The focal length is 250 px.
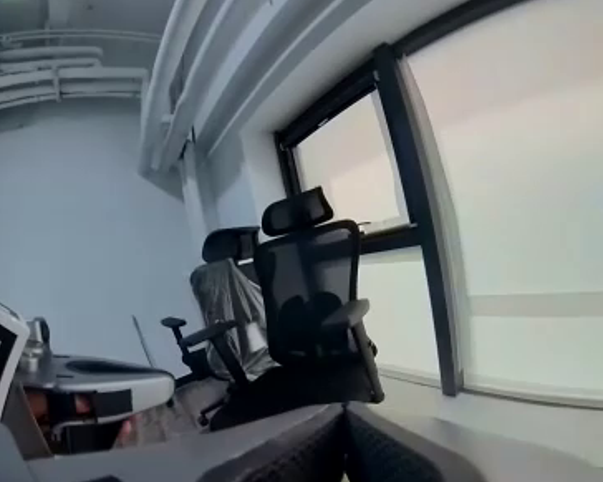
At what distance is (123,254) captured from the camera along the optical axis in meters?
2.110

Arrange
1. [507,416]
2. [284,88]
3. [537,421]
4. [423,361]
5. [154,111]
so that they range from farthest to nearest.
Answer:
[154,111], [284,88], [423,361], [507,416], [537,421]

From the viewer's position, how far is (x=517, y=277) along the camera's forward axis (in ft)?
2.516

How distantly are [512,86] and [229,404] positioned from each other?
1617mm

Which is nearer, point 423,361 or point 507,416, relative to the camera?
point 507,416

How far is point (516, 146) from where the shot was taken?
732 millimetres

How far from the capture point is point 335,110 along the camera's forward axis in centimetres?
136.3

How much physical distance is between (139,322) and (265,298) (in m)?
1.694

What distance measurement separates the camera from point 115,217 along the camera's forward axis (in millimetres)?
2111

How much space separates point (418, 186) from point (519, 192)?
412 millimetres

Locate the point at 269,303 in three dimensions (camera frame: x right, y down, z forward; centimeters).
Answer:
(-15.3, 28.5, 112.7)

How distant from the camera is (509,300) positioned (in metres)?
0.795

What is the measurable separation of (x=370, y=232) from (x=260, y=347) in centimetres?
89.0

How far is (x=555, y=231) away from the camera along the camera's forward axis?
64.1cm

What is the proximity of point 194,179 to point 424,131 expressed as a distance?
1791mm

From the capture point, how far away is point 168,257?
2.318m

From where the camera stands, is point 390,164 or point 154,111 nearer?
point 390,164

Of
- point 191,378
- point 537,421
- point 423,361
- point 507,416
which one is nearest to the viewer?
point 537,421

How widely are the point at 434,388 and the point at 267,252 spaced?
1.118m

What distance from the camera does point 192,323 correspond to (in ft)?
7.574

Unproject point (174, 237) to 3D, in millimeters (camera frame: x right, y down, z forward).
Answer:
(-1234, -57, 2381)

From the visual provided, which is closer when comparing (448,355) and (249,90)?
(448,355)

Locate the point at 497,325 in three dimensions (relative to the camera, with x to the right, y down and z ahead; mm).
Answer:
(850, 346, 836)
